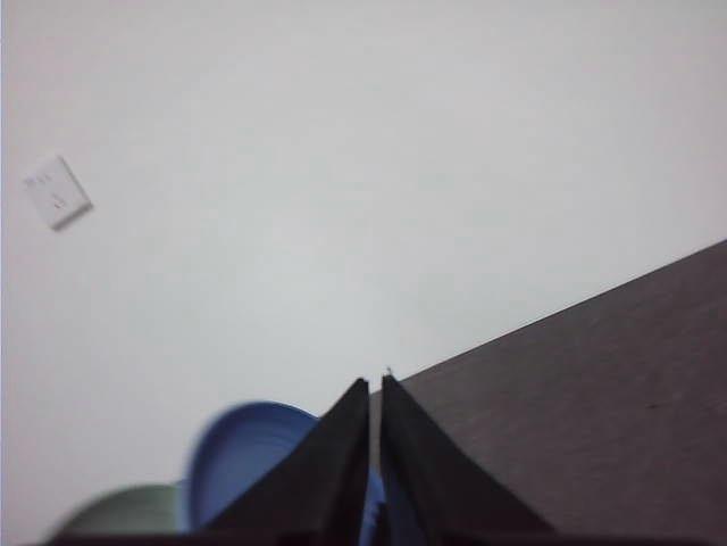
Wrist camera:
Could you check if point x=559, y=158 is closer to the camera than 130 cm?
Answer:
yep
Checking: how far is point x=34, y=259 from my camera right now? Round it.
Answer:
91 cm
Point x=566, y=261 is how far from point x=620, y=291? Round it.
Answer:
8 cm
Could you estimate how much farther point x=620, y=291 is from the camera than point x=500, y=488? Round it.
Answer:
62 cm
